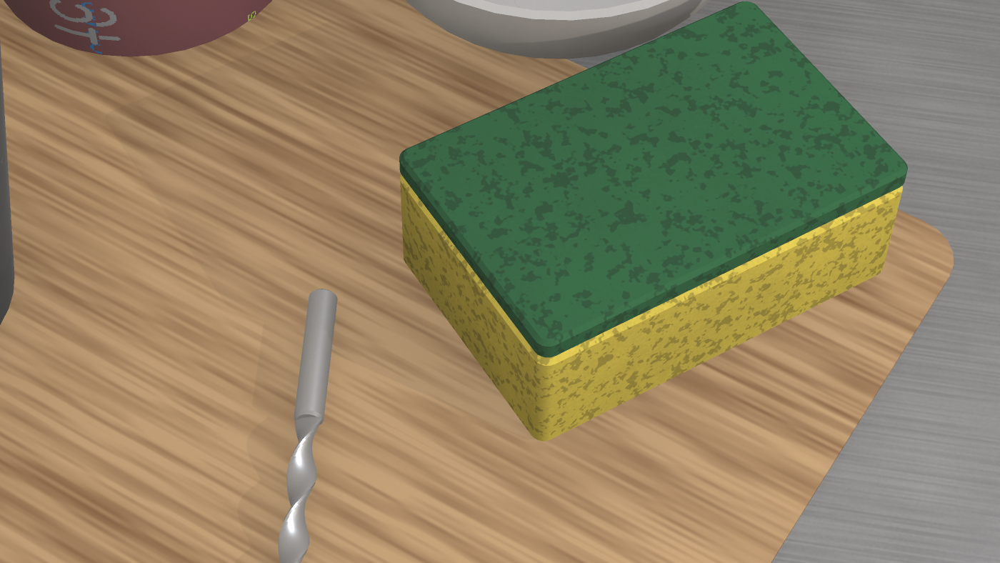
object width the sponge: 2.9 in
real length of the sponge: 4.2 in
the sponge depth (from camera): 18.3 in
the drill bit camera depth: 18.6 in
